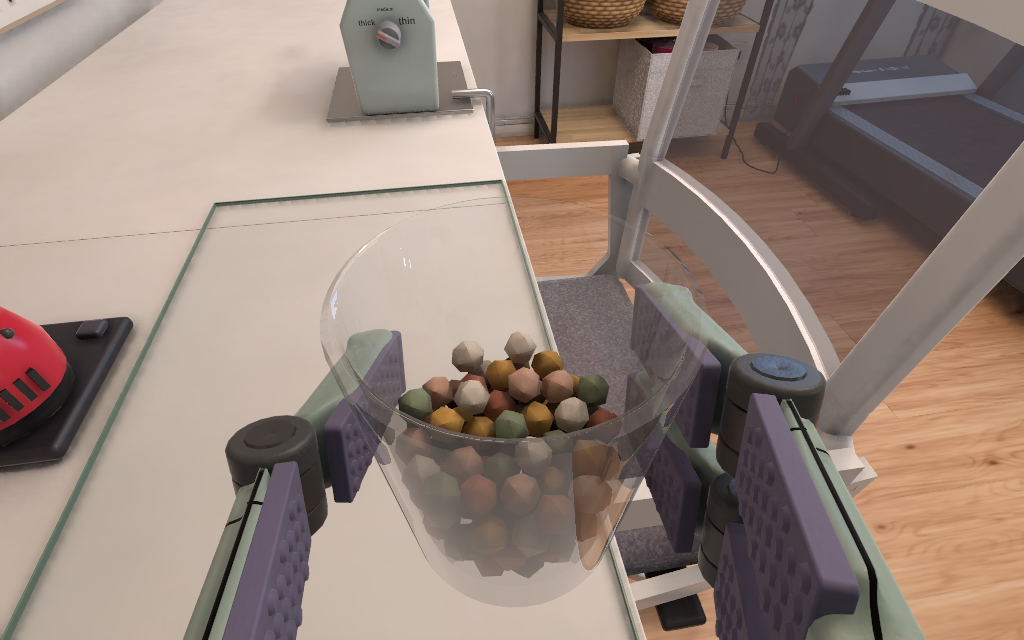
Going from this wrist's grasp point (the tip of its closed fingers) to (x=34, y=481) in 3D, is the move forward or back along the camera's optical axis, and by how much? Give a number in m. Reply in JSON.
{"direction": "forward", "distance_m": 0.173}

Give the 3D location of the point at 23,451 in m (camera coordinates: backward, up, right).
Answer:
(-0.304, -0.077, -0.285)

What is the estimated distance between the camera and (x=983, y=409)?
4.088 feet

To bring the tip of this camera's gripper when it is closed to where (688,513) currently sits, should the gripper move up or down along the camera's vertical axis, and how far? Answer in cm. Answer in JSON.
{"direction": "down", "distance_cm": 2.2}

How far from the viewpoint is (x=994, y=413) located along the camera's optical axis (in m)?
1.24

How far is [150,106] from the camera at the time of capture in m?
0.71

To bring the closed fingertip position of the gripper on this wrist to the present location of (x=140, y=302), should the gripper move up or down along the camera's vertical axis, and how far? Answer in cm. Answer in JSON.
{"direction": "up", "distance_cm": 3.1}

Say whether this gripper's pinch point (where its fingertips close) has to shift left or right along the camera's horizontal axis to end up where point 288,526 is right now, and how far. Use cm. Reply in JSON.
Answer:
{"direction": "left", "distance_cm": 3.5}

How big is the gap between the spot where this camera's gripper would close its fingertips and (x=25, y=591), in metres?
0.29

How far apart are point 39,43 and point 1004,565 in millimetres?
1906

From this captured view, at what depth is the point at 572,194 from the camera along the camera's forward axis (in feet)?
6.49

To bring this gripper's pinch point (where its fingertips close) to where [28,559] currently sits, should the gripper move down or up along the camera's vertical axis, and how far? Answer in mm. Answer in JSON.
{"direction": "down", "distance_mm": 107}

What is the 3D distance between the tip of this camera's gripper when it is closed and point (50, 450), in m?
0.33

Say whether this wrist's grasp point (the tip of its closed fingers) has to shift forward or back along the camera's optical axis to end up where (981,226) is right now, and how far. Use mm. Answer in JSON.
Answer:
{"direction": "forward", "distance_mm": 167}

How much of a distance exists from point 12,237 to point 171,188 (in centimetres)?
13.8

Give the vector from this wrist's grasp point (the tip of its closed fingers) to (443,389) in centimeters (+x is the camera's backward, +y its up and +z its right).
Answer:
(0.0, 0.0, -1.8)

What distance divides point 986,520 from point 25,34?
6.255ft

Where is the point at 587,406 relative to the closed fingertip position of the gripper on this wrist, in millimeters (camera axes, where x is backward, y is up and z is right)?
(0, -5, 18)

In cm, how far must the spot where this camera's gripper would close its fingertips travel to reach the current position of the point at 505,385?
0.3

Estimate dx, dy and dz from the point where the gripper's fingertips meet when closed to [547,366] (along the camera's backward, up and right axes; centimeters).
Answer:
(-0.4, 0.5, 0.8)
